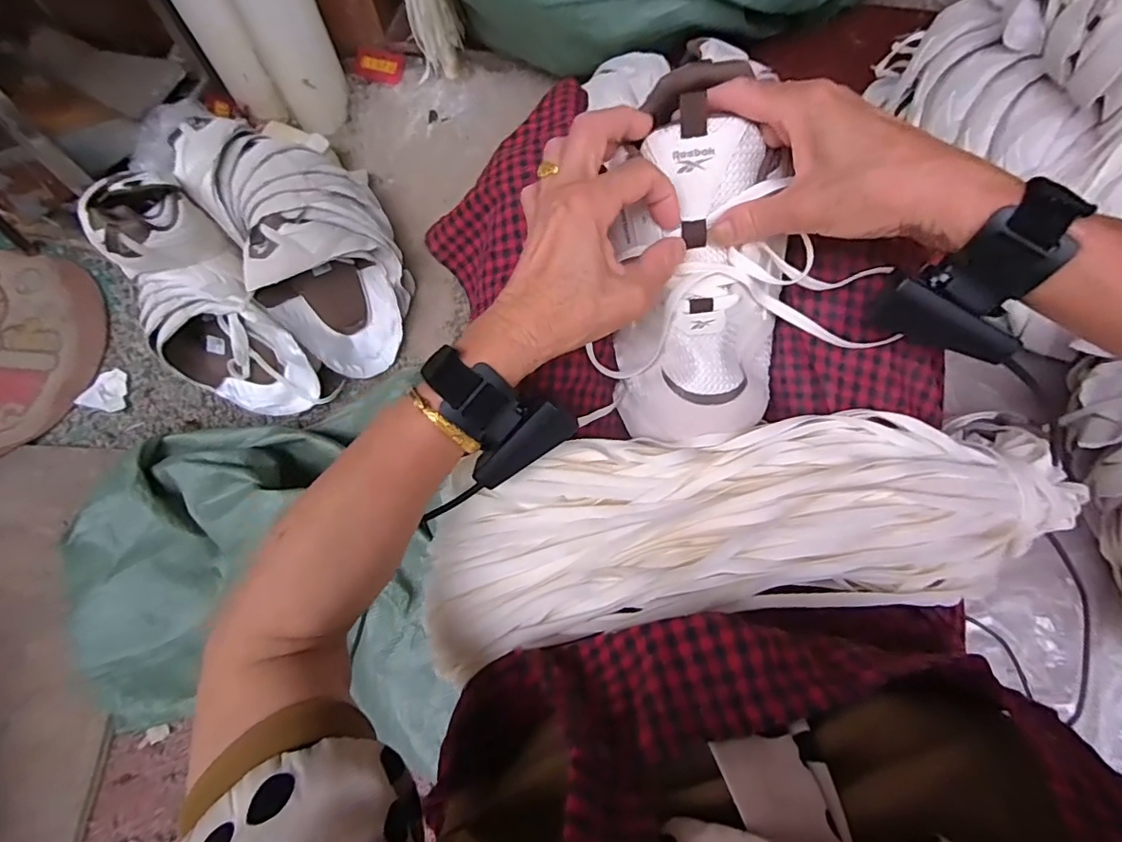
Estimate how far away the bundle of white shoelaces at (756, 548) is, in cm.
34.8
